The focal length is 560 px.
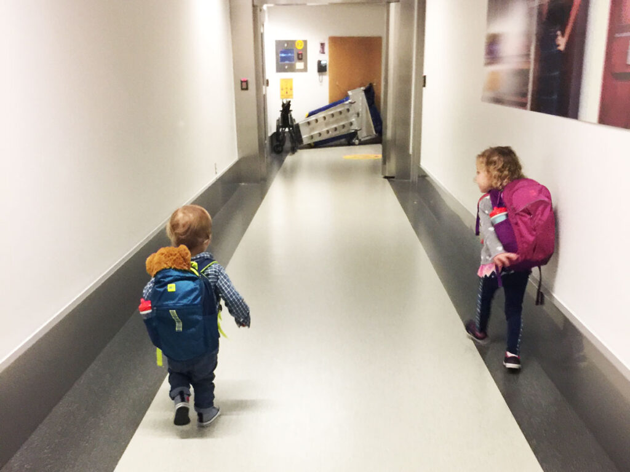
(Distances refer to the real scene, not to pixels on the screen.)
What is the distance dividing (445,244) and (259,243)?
148 cm

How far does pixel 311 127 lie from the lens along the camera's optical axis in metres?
10.3

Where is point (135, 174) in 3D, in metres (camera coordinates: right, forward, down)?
(-1.09, 3.38, -0.37)

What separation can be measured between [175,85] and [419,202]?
112 inches

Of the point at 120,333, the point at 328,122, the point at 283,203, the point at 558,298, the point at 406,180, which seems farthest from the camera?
the point at 328,122

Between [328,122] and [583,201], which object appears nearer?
[583,201]

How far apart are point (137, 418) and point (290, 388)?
2.05 feet

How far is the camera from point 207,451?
199cm

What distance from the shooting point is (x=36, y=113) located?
2.22 meters

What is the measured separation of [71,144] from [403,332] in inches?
72.8

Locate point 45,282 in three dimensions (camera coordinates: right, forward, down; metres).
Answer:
(-1.10, 2.27, 0.19)

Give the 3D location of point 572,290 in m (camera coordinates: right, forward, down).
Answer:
(1.06, 2.30, 0.22)

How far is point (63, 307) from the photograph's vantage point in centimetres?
242

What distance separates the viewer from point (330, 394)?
7.62 feet

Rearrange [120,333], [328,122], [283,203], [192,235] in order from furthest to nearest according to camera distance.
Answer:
[328,122] > [283,203] > [120,333] > [192,235]

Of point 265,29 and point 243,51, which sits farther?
point 265,29

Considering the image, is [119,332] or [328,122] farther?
[328,122]

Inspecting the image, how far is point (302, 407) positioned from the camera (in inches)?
88.0

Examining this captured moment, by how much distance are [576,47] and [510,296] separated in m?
1.08

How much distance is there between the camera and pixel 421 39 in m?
6.61

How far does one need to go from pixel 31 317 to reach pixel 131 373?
55 cm

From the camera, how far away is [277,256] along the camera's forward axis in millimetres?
4176

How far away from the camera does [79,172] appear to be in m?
2.60
